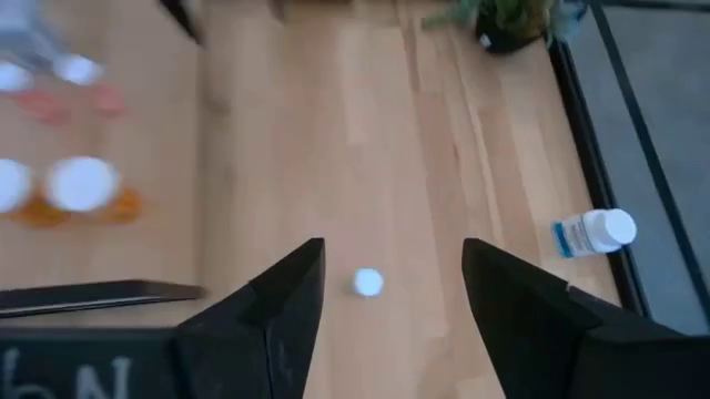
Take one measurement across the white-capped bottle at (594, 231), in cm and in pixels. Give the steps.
Physical span ≈ 4.9 cm
Edges: (591, 211), (598, 253)
Span in pixels = sqrt((598 - 591)^2 + (253 - 211)^2) = 43 px
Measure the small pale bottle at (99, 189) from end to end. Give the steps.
Physical span ≈ 7.8 cm
Edges: (46, 176), (140, 199)
Span in pixels = sqrt((140 - 46)^2 + (199 - 176)^2) = 97 px
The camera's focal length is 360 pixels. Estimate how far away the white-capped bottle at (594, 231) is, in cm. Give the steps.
Depth = focal length * physical span / span in pixels = 360 * 4.9 / 43 = 41.0 cm
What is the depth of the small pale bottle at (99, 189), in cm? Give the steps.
Depth = focal length * physical span / span in pixels = 360 * 7.8 / 97 = 28.9 cm
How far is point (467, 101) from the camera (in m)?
0.51
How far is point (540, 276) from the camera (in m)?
0.08
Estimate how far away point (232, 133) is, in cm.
43.1
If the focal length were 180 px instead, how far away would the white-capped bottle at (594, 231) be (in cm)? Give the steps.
Depth = focal length * physical span / span in pixels = 180 * 4.9 / 43 = 20.5 cm
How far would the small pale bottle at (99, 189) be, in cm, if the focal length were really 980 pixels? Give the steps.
Depth = focal length * physical span / span in pixels = 980 * 7.8 / 97 = 78.8 cm
